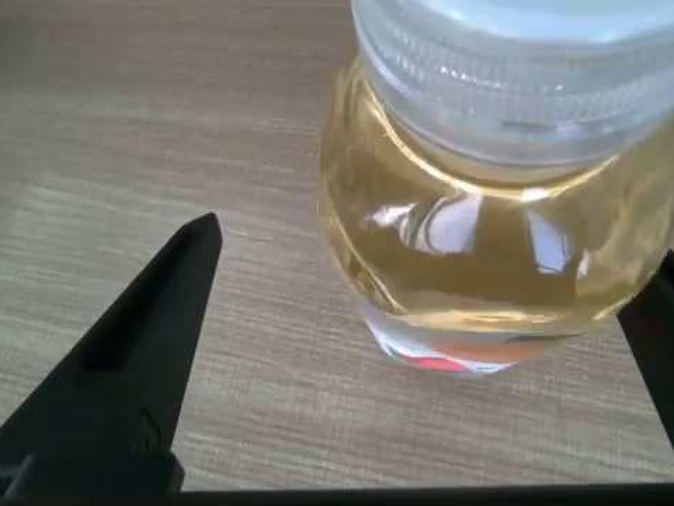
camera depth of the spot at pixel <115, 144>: 27.2 centimeters.
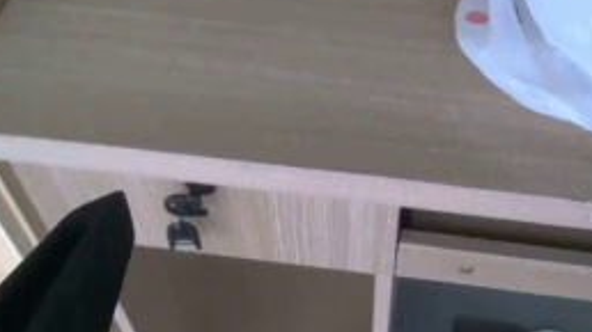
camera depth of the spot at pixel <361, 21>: 58.1 centimeters.
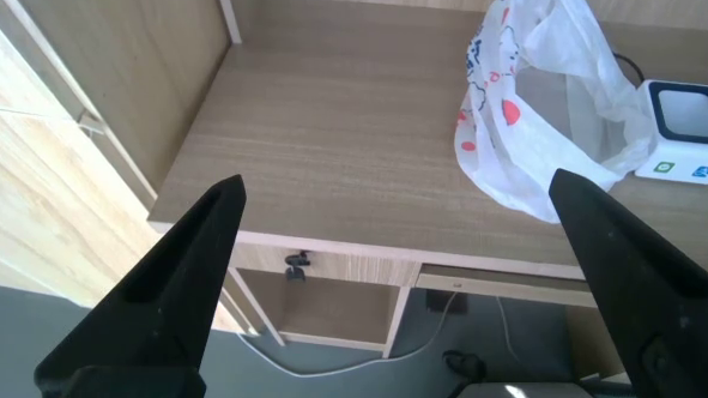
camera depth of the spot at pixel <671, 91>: 47.8 centimeters.
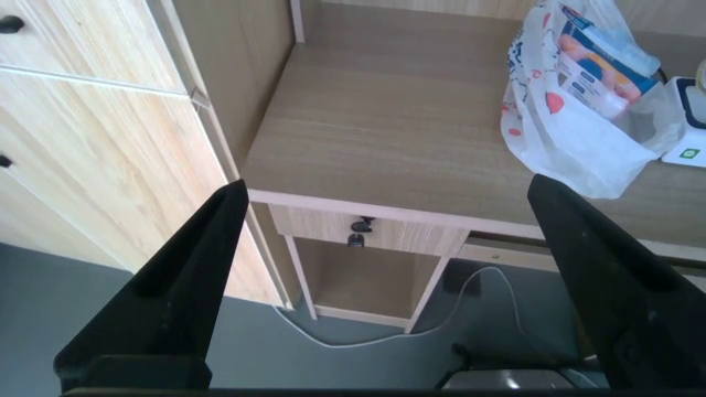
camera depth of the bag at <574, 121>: 42.9 centimeters.
